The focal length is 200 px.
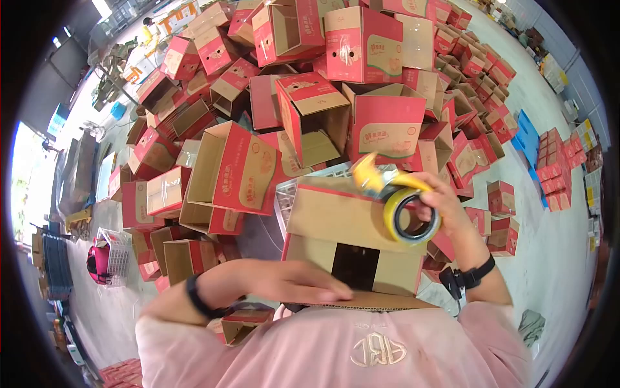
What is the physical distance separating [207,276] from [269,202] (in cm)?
53.6

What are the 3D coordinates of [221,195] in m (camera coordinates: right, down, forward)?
(-0.269, -0.005, 0.529)

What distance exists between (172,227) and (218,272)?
93.0 centimetres

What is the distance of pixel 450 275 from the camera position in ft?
0.943

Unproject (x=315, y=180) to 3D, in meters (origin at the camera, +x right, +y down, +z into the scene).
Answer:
(0.003, -0.054, 0.624)

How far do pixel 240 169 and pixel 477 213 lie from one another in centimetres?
142.8

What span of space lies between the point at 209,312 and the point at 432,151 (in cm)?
91.0

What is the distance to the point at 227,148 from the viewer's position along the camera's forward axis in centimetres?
53.5

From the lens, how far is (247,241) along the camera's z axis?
49.46 inches

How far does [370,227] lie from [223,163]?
17.25 inches

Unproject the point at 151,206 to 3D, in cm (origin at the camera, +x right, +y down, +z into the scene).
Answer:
(-78.5, 4.2, 71.5)

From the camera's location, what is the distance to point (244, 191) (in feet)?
2.015

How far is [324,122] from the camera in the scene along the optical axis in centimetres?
87.1

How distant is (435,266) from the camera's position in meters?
1.053

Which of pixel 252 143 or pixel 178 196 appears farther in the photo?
pixel 178 196

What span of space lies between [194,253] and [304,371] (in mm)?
824

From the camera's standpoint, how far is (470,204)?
1.319 meters

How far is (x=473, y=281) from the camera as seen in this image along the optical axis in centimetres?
23.7

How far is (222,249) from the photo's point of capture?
3.381 feet
